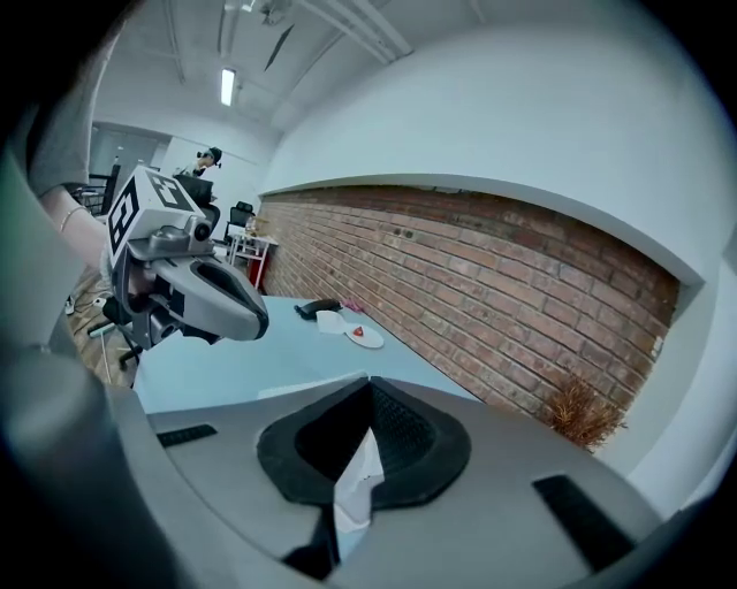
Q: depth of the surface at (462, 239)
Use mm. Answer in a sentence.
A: The surface at (462, 239) sits 601 mm from the camera.
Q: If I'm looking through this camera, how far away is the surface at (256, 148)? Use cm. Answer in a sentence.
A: The surface at (256, 148) lies at roughly 275.6 cm from the camera.
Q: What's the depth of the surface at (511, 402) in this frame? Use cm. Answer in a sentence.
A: The distance between the lens and the surface at (511, 402) is 41.9 cm.
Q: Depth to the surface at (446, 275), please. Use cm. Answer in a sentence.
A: Along the camera's viewing axis, the surface at (446, 275) is 63.4 cm out.
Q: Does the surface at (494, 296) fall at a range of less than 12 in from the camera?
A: No.
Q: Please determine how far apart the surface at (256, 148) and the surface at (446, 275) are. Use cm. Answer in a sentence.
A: The actual distance between the surface at (256, 148) and the surface at (446, 275) is close to 472.2 cm.
